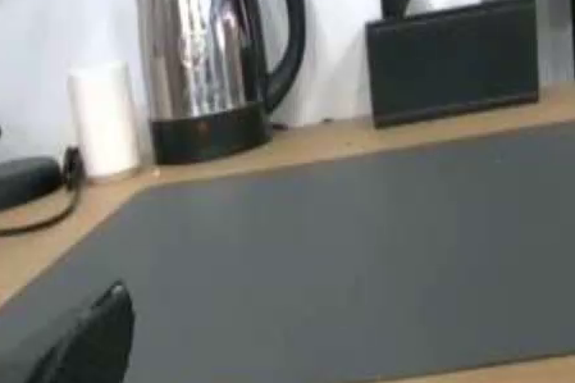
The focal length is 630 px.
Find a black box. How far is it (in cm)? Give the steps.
Location: (456, 62)
Edges: (368, 76), (536, 47)
Span in pixels = √((536 - 368)² + (76 - 47)²) = 170 px
Real span ≈ 20.0 cm
Distance = focal length × real span / span in pixels = 630 × 20.0 / 170 = 74.1 cm
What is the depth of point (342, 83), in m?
0.86
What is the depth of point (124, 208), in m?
0.57
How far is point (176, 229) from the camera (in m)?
0.48
